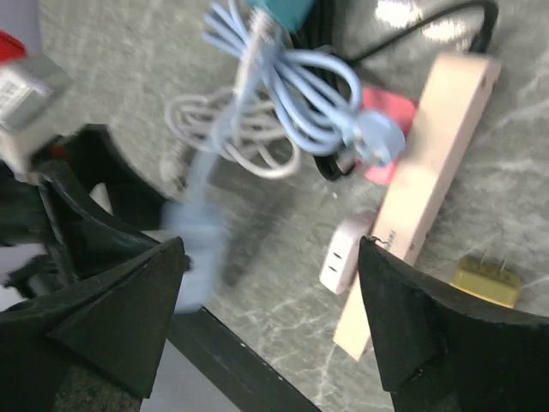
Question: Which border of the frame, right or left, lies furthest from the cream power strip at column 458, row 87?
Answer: Left.

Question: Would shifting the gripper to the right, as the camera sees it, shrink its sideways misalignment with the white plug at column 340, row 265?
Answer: Yes.

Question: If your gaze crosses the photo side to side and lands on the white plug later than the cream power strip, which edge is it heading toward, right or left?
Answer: Left.

